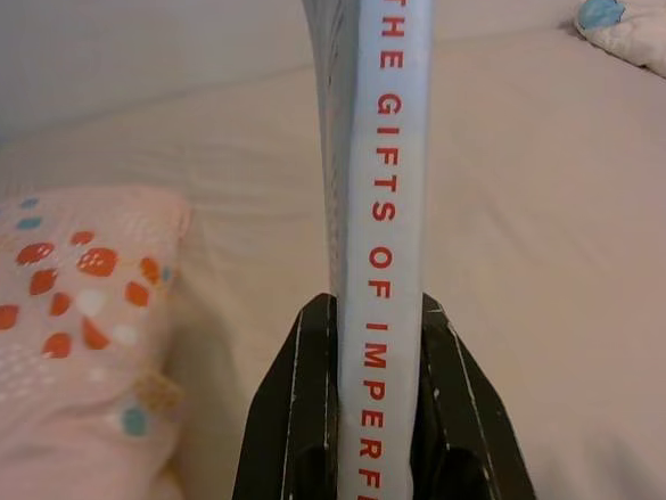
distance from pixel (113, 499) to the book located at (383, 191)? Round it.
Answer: 14 inches
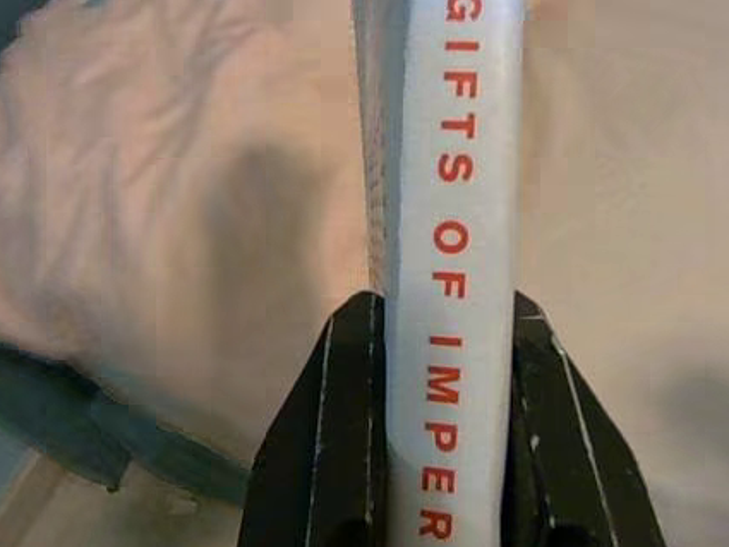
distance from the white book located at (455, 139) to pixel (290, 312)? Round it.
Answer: 14 inches
